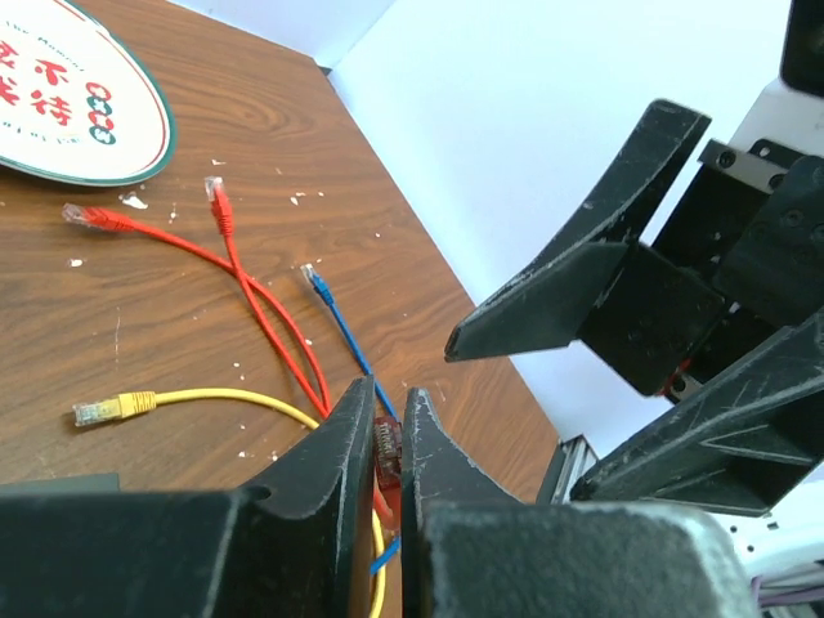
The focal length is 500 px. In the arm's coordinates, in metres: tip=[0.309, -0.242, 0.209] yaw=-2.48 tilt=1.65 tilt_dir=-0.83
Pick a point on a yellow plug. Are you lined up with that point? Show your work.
Yellow plug: pixel (130, 404)
Where the gripper would land if it went straight down: (113, 581)
Error right in the image ~ -0.032 m (measured in the arm's xy plane; from this camera angle, the point appears right of the landing spot)
Error up in the image ~ 0.082 m
Image right, in the arm's axes = (cos(yaw), sin(yaw)) = (cos(-2.48), sin(-2.48)) = (-0.789, -0.614)
Image up, in the arm's axes = (-sin(yaw), cos(yaw)) = (0.614, -0.789)
Move = error right * image right + error up * image up = -0.032 * (-0.789, -0.614) + 0.082 * (0.614, -0.789) = (0.076, -0.045) m
New position = tip + move = (0.309, -0.242) + (0.076, -0.045) = (0.385, -0.287) m
Distance to move = sqrt(0.076**2 + (-0.045)**2) = 0.088 m
Lined up (within 0.02 m)? 0.088 >= 0.02, so no
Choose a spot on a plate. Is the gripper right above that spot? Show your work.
Plate: pixel (86, 119)
Where the gripper would land if it went straight down: (113, 581)
Error right in the image ~ -0.152 m
Error up in the image ~ 0.278 m
Image right, in the arm's axes = (cos(yaw), sin(yaw)) = (cos(-2.48), sin(-2.48)) = (-0.789, -0.614)
Image up, in the arm's axes = (-sin(yaw), cos(yaw)) = (0.614, -0.789)
Move = error right * image right + error up * image up = -0.152 * (-0.789, -0.614) + 0.278 * (0.614, -0.789) = (0.291, -0.126) m
New position = tip + move = (0.309, -0.242) + (0.291, -0.126) = (0.600, -0.368) m
Distance to move = sqrt(0.291**2 + (-0.126)**2) = 0.317 m
Lined up (within 0.02 m)? 0.317 >= 0.02, so no
